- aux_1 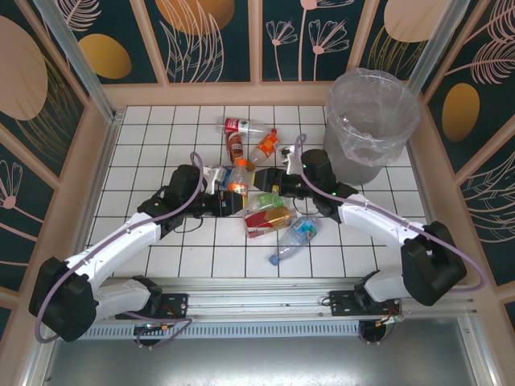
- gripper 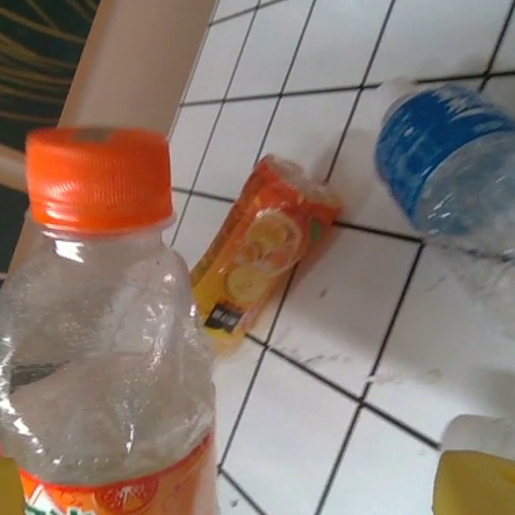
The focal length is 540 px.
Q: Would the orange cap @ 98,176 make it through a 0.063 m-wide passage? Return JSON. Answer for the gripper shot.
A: {"result": true}
